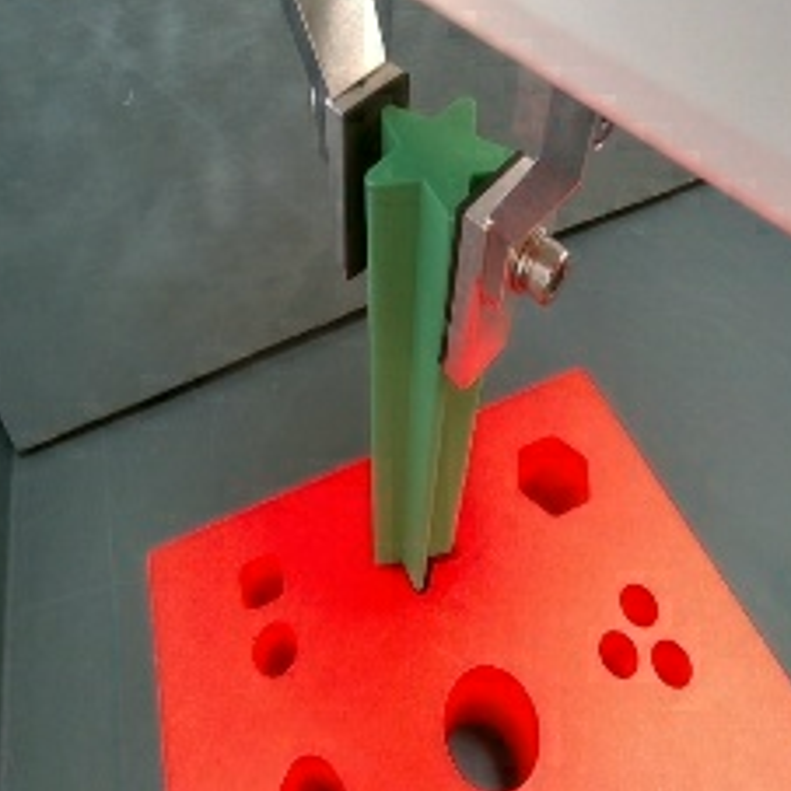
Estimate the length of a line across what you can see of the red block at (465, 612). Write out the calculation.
Actual span ≈ 24.4 cm
Opposite edges: (155, 612), (740, 612)
Span in the image = 740 − 155 = 585 px
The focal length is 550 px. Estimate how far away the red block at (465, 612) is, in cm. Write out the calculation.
Depth = focal length × actual span ÷ span in the image = 550 × 24.4 ÷ 585 = 22.9 cm
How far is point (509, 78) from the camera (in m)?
0.410
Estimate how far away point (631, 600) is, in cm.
23.4
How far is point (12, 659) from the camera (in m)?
0.278
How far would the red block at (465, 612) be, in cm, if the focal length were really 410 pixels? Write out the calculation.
Depth = focal length × actual span ÷ span in the image = 410 × 24.4 ÷ 585 = 17.1 cm
